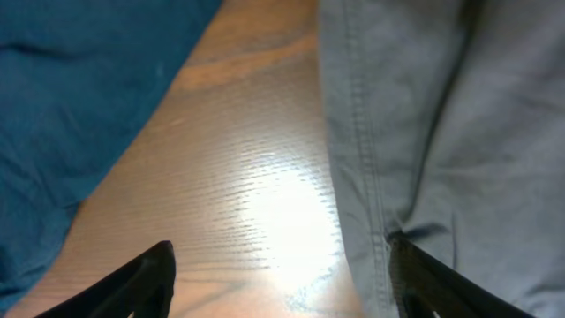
<question>How close are the fingertips to the grey garment seen at [446, 107], distance-wise, in centimeters?</question>
<answer>15.6 cm from the fingertips.</answer>
<question>need to line up on the navy cloth seen at [94, 52], how much each way
(in centimeters)</question>
<answer>Just 14.3 cm to the left and 5.4 cm up.</answer>
<question>The navy cloth seen at [94, 52]: still ahead of the fingertips after they advance 20 cm in the direction they face? Answer yes or no.</question>
<answer>No</answer>
